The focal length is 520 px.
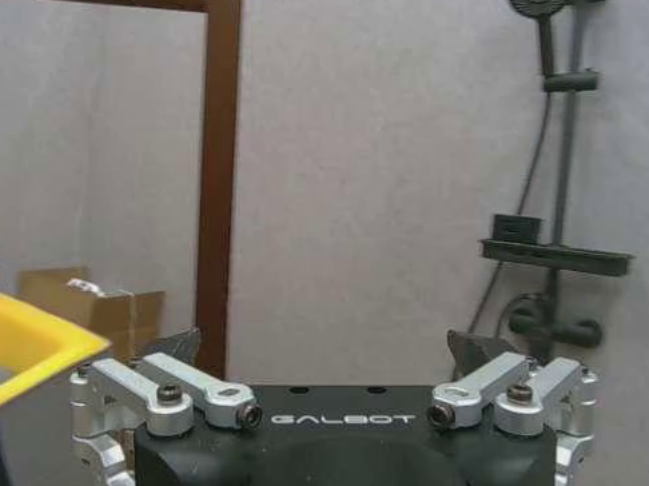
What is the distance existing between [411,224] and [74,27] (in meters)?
1.563

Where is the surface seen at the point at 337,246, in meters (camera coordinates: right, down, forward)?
(0.036, 0.008, 1.519)

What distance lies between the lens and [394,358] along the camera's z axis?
1.420 m

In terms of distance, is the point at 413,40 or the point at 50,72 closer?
the point at 413,40

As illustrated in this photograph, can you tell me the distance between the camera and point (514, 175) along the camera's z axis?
3.961ft

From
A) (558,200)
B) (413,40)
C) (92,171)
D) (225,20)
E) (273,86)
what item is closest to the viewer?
(225,20)

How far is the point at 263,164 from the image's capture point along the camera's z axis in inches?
66.32

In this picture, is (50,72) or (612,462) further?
(50,72)

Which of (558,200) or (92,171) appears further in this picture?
(92,171)

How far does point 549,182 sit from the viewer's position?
116.4cm

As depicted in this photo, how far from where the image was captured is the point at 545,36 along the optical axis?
1.038 metres

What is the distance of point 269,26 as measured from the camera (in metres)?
1.649

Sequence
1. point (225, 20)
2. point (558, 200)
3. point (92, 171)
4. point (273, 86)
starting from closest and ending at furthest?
point (225, 20) < point (558, 200) < point (273, 86) < point (92, 171)

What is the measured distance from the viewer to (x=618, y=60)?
3.513 feet

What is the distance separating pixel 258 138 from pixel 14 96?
96.0cm

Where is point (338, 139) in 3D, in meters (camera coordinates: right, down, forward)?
(0.040, -0.299, 1.500)

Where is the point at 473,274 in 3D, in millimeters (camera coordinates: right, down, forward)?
(357, 74, 1278)

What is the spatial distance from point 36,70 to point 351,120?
1.271 meters

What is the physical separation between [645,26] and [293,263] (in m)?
1.059

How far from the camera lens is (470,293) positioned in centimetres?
128.3

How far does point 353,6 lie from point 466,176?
599 mm

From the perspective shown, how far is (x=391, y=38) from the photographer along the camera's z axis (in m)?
1.381

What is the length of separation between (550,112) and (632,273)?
37.3 centimetres
